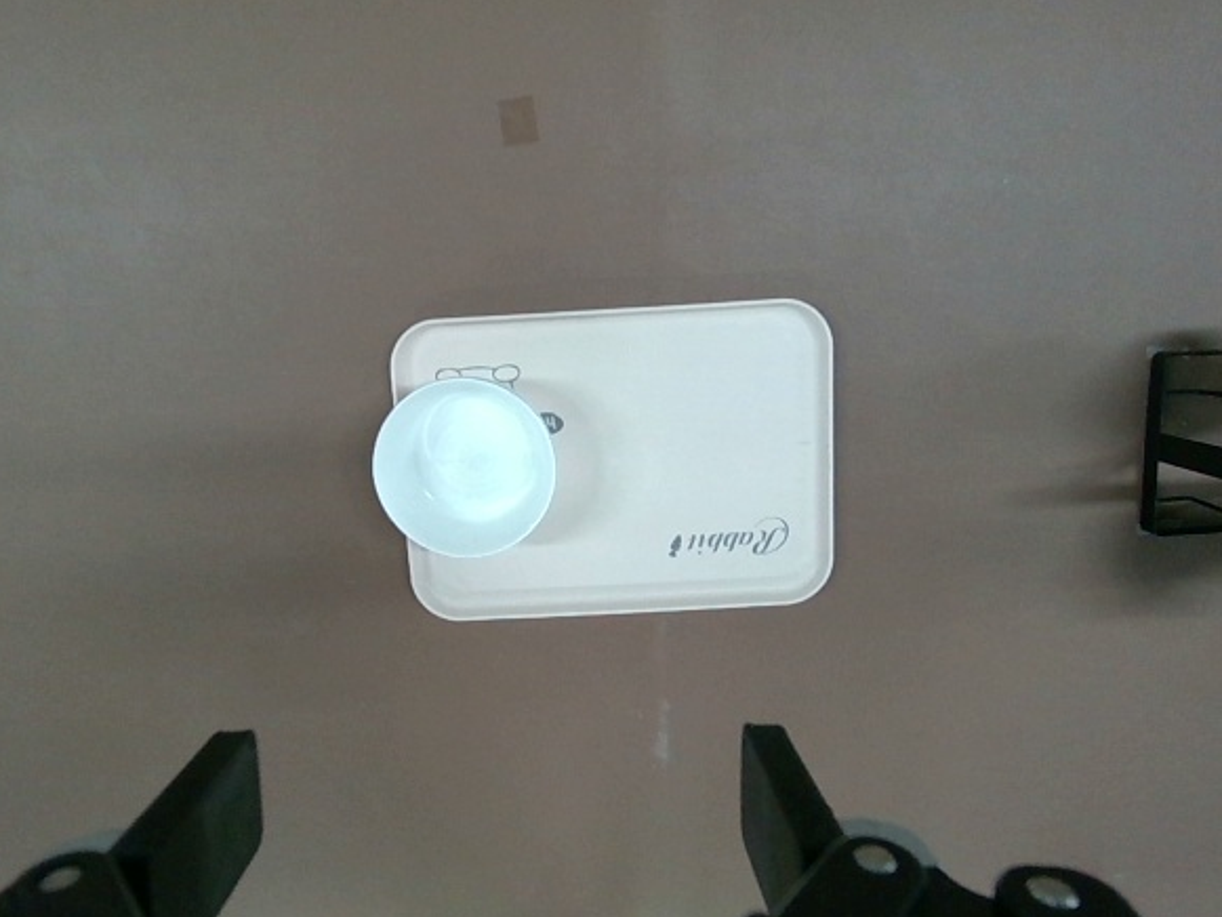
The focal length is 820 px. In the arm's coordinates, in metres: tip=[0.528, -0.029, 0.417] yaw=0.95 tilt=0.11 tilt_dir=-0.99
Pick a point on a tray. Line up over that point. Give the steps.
Tray: pixel (718, 428)
Where the gripper would land: (565, 406)
Error right in the image ≈ 0.108 m
Error up in the image ≈ -0.016 m
Image right, in the arm's axes = (cos(yaw), sin(yaw)) = (cos(0.95), sin(0.95)) = (0.582, 0.813)
Image up, in the arm's axes = (-sin(yaw), cos(yaw)) = (-0.813, 0.582)
Move = error right · image right + error up · image up = 0.108 · (0.582, 0.813) + (-0.016) · (-0.813, 0.582) = (0.076, 0.078) m
Goal = tip + move = (0.528, -0.029) + (0.076, 0.078) = (0.604, 0.049) m
Distance to move = √(0.076² + 0.078²) = 0.109 m
Lined up already (within 0.02 m)? 0.109 ≥ 0.02, so no
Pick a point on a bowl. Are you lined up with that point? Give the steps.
Bowl: pixel (467, 467)
Where the gripper would land: (565, 406)
Error right in the image ≈ -0.068 m
Error up in the image ≈ -0.039 m
Image right, in the arm's axes = (cos(yaw), sin(yaw)) = (cos(0.95), sin(0.95)) = (0.582, 0.813)
Image up, in the arm's axes = (-sin(yaw), cos(yaw)) = (-0.813, 0.582)
Move = error right · image right + error up · image up = -0.068 · (0.582, 0.813) + (-0.039) · (-0.813, 0.582) = (-0.008, -0.078) m
Goal = tip + move = (0.528, -0.029) + (-0.008, -0.078) = (0.520, -0.107) m
Distance to move = √((-0.008)² + (-0.078)²) = 0.078 m
Lined up (within 0.02 m)? 0.078 ≥ 0.02, so no
